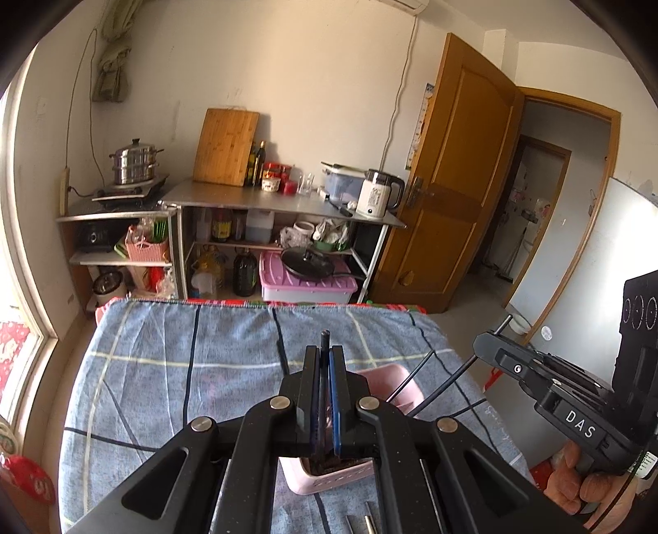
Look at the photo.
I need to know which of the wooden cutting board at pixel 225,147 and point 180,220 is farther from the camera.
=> the wooden cutting board at pixel 225,147
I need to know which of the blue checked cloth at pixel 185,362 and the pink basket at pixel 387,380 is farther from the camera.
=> the blue checked cloth
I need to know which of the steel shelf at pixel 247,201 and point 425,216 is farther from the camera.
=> point 425,216
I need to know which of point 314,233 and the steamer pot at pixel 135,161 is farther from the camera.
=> point 314,233
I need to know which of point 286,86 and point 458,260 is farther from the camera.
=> point 458,260
